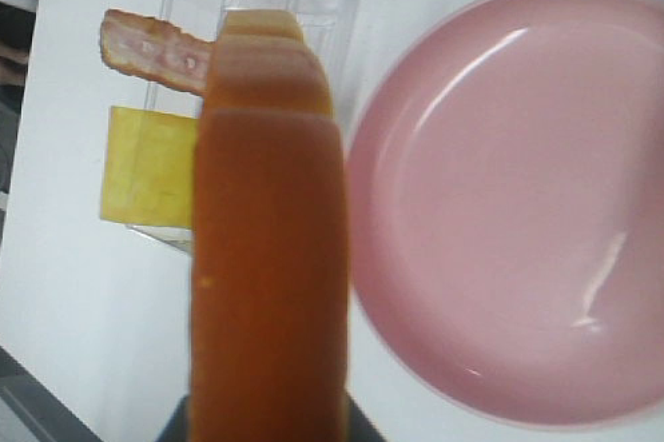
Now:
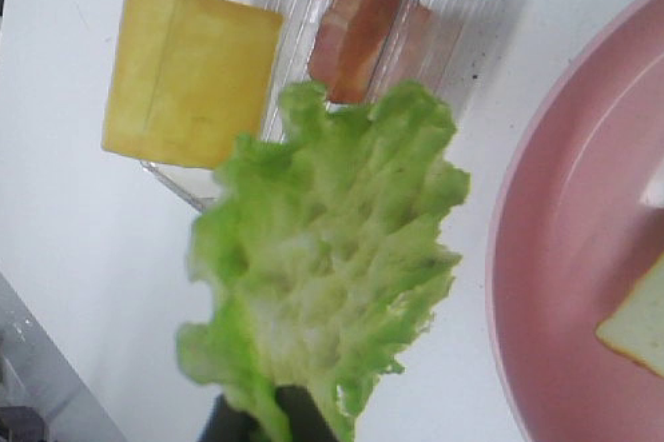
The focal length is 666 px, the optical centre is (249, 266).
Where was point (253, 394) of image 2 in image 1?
moved
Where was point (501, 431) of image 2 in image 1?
[375, 355]
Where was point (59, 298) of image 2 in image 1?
[66, 364]
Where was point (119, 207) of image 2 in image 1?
[111, 278]
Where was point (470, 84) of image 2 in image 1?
hidden
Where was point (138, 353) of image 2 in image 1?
[132, 387]
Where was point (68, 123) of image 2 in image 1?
[69, 226]
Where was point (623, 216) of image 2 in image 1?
[412, 198]
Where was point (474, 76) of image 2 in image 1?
hidden
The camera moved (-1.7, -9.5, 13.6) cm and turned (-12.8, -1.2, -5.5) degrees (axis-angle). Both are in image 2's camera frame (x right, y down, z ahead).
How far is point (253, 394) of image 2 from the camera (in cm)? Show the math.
Match in image 1: it moved, so can't triangulate
Depth by eye: about 10.6 cm
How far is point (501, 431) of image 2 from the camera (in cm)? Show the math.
Match in image 1: (375, 355)
Lens distortion: small
With the camera's turn undone = (375, 355) rotated by (12.8, 1.2, 5.5) degrees = (387, 218)
Parallax in y = 218 - 431 = -213 px
Pixels from centre = 218 - 266 = -48 px
Depth = (focal length * move down - pixels from centre * move ahead) / parallax = (666 * (-9.5) - (-48) * 13.6) / (-213) = (-6327 - (-652.8)) / (-213) = -5674.2 / (-213) = 26.6 cm
